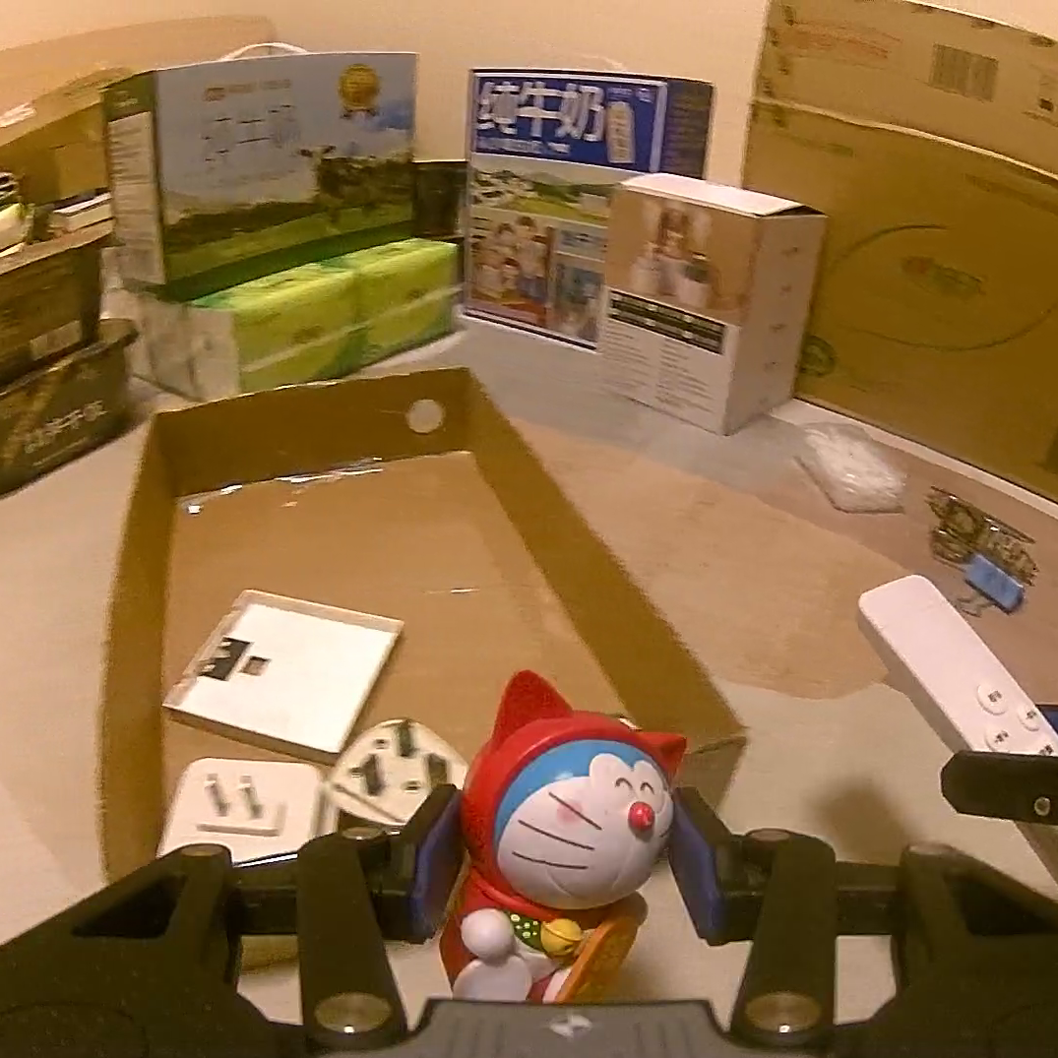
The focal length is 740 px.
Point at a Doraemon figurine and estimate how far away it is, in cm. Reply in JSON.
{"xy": [569, 806], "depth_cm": 12.9}
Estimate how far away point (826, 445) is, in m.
0.510
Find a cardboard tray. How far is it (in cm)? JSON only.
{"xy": [295, 490], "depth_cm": 44.8}
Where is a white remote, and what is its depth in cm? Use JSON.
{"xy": [941, 663], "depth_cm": 21.2}
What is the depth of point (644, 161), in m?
0.542
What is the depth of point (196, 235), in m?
0.468
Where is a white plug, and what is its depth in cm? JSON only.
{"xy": [252, 806], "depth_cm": 23.5}
